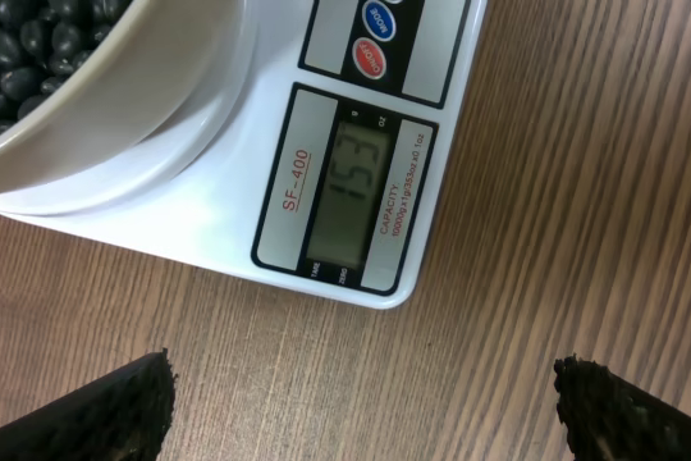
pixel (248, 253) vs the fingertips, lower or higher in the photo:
higher
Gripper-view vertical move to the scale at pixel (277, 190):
up
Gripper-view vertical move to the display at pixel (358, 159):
up
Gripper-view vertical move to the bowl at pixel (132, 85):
up
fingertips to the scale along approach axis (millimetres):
71
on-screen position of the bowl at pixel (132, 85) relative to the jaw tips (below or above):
above
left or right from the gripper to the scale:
left
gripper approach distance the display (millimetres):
79
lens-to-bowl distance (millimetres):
81
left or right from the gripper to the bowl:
left
